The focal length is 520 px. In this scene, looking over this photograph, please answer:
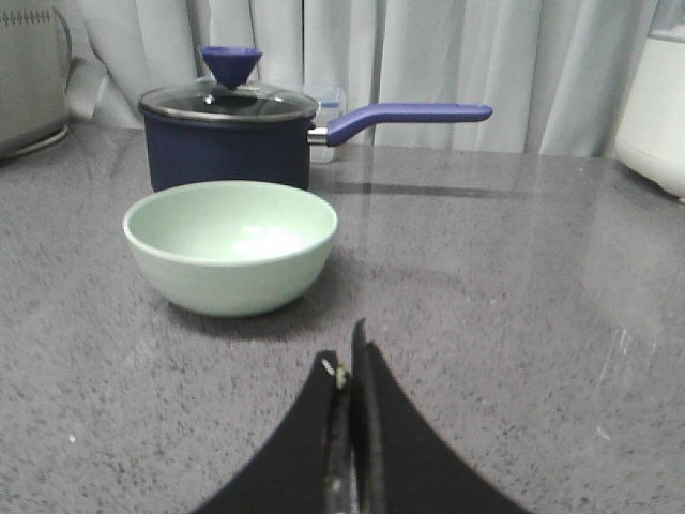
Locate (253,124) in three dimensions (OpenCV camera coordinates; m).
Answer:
(-0.080, -0.104, 0.452)

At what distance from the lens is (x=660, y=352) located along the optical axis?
0.31 m

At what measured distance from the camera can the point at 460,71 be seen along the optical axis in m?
0.71

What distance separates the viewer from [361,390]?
0.307 ft

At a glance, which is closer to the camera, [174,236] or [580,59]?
[174,236]

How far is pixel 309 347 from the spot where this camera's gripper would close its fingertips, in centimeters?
19.4

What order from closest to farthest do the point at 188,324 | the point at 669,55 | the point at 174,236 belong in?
the point at 188,324, the point at 174,236, the point at 669,55

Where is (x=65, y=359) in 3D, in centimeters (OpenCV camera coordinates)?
(-15.4, 6.2, 29.0)

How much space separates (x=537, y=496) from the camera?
22.0 cm

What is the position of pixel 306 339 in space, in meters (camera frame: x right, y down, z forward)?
(-0.024, 0.057, 0.314)

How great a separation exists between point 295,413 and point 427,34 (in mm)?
671

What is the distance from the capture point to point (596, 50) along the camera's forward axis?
667 mm

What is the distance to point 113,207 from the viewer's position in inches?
19.51

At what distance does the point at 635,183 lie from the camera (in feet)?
2.03

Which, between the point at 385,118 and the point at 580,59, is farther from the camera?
the point at 580,59

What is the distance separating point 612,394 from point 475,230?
0.715 feet

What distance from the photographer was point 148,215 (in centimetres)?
34.8

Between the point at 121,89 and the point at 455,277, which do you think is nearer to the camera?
the point at 455,277

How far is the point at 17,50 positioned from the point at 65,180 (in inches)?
5.70

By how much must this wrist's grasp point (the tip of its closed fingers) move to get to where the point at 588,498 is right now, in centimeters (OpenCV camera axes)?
(10.0, 7.3, 10.3)

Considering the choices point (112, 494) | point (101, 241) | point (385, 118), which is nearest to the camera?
point (112, 494)

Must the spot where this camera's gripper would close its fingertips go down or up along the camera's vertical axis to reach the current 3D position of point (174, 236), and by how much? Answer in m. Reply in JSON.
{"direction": "up", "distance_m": 0.039}

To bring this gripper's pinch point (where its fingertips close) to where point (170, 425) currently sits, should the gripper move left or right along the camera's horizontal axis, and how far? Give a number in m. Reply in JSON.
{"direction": "left", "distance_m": 0.083}

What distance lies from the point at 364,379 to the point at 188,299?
0.22 m

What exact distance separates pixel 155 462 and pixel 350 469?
0.16m

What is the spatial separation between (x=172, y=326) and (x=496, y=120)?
54.6 cm

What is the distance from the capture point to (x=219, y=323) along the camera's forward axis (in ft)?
1.07
